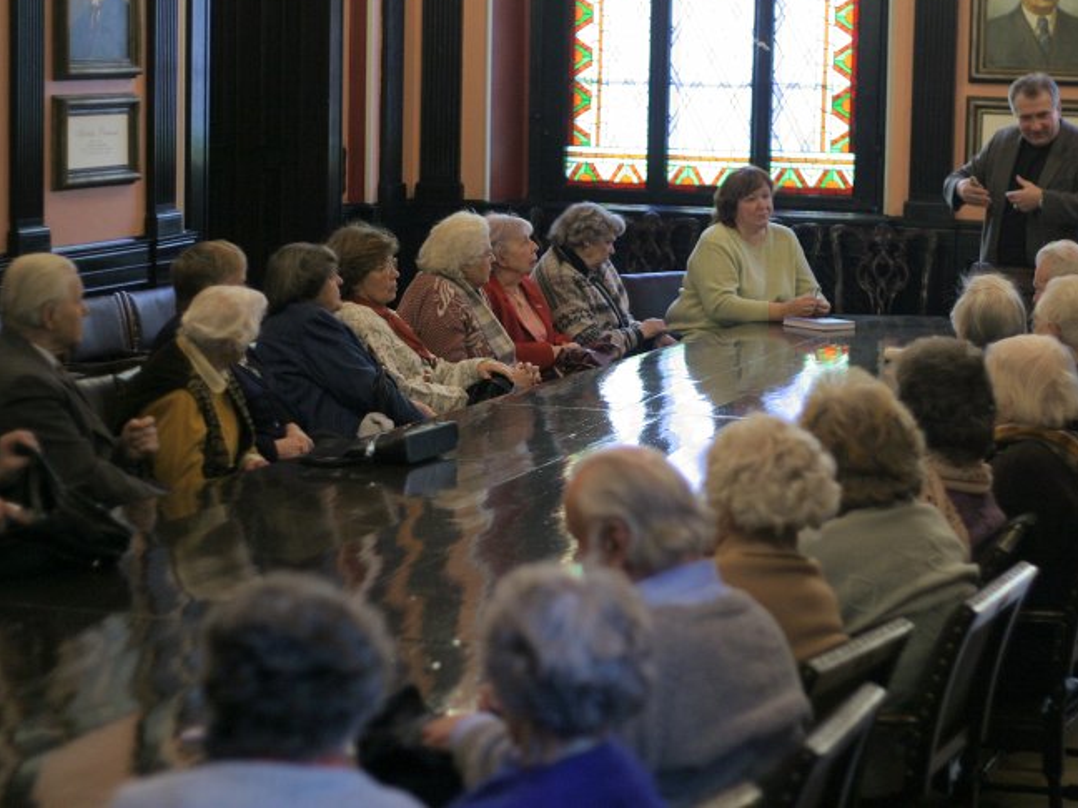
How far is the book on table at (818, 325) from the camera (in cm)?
804.7
